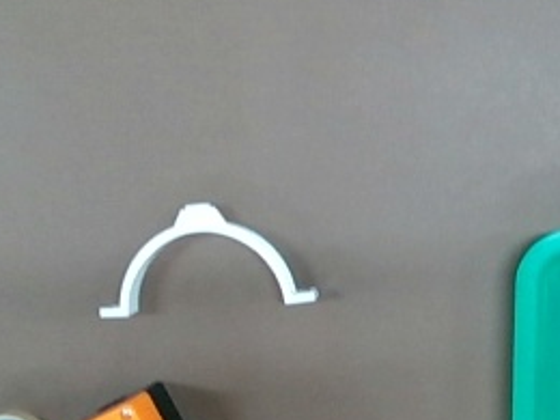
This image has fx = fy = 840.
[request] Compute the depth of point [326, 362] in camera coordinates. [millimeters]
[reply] 583 mm
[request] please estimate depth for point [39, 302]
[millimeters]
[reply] 620 mm
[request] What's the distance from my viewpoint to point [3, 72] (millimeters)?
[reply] 615 mm
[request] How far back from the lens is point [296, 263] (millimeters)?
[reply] 583 mm
